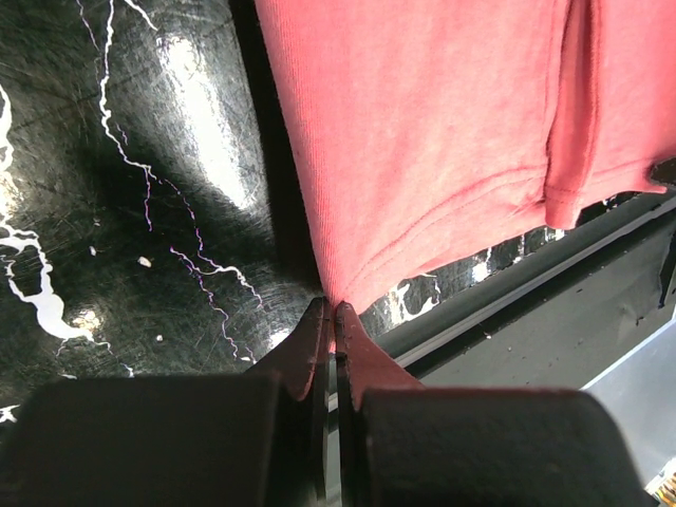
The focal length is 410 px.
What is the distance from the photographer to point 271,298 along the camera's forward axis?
16.2 centimetres

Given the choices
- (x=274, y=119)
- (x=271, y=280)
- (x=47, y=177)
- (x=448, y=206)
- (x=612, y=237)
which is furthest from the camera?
(x=612, y=237)

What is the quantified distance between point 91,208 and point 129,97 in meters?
0.034

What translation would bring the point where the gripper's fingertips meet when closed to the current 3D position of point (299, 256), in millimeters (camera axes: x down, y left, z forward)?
(-20, 14, 12)

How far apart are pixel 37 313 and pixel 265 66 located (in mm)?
103

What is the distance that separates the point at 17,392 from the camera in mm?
129

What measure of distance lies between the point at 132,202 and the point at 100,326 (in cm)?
4.4

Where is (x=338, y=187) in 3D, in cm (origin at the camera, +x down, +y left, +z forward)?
(-2.4, 0.0, 14.4)

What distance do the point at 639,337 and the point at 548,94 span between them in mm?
285

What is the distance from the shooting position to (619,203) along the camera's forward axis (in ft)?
0.884

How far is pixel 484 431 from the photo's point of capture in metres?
0.031

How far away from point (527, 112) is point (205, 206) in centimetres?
14.7

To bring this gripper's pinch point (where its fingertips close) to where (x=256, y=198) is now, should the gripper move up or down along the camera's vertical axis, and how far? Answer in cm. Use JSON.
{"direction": "up", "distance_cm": 4.0}

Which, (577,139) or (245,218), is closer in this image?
(245,218)

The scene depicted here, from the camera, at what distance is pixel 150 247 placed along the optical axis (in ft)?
0.433

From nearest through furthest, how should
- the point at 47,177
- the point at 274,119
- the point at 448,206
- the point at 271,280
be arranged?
1. the point at 47,177
2. the point at 274,119
3. the point at 271,280
4. the point at 448,206

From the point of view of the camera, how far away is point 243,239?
14.7cm

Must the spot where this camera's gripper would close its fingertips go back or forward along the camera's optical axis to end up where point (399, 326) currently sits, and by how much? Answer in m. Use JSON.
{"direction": "forward", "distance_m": 0.070}

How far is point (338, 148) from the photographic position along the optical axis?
0.139 m

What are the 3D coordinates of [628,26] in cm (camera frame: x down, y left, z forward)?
(-11.0, -13.9, 19.5)

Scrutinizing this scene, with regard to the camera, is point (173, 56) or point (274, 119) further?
point (274, 119)

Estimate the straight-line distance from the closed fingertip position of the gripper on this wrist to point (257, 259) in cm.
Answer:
3.4

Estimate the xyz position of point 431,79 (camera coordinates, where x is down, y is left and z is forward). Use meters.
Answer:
(-0.066, -0.034, 0.152)

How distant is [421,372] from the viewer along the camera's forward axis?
233 mm

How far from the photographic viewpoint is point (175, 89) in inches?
4.66

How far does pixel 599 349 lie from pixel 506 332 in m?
0.132

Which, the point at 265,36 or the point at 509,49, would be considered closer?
the point at 265,36
